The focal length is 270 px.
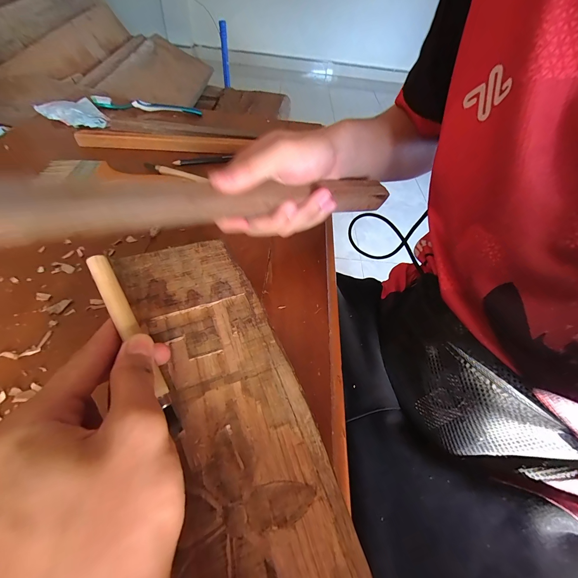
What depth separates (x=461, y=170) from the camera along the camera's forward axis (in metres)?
0.228

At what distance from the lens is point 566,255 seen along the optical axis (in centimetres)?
17.1

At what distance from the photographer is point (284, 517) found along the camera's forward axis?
138mm

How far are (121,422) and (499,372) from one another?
0.286 metres

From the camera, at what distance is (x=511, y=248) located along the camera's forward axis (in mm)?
196

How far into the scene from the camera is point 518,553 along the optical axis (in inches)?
8.82

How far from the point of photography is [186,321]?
0.204 metres

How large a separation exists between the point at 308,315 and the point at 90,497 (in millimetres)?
198

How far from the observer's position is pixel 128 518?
90 millimetres

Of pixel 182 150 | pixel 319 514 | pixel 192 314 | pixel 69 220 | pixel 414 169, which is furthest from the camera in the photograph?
pixel 182 150

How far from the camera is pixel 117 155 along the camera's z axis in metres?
0.433

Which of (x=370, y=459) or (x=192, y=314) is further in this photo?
(x=370, y=459)

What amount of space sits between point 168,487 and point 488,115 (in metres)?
0.297

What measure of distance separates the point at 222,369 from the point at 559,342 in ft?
0.737

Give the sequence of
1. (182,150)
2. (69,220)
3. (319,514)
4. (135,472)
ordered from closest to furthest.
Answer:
(135,472)
(319,514)
(69,220)
(182,150)

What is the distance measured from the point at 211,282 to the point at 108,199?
90 millimetres

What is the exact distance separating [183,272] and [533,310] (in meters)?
0.268

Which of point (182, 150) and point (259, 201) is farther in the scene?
point (182, 150)

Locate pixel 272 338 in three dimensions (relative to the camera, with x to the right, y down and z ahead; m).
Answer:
(-0.012, 0.037, 0.200)

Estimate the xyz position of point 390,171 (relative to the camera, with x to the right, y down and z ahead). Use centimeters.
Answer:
(12.5, -14.5, 33.6)

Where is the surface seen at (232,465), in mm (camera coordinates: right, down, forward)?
(-31, 97, 149)

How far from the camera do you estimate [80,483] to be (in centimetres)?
9.1

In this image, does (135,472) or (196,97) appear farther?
(196,97)
